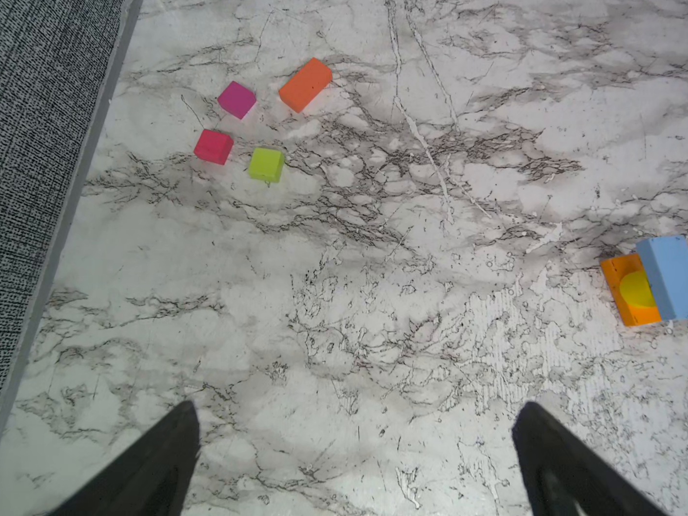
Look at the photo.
Dragging both straight at the camera, does the light blue block at [680, 296] reach it before the magenta block at [235, 99]? Answer: yes
With x increasing toward the image's left edge, which of the orange base block at [616, 267] or the yellow-green block at [268, 160] has the smaller x? Answer: the orange base block
In image coordinates where x increases rightward, what sign, negative or positive, does the horizontal displacement from the magenta block at [235, 99] to the orange base block at [616, 267] have? Answer: positive
If arms enter from the left and right edges of the photo and the nearer arm always does the grasp, should the left arm take the light blue block at [680, 296]? Answer: no
Which side of the yellow-green block at [268, 160], left or right in the camera view, faces away from the light blue block at [680, 296]? Answer: left
Would panning the wrist camera slightly left bring the magenta block at [235, 99] nearer the image centre? Answer: yes
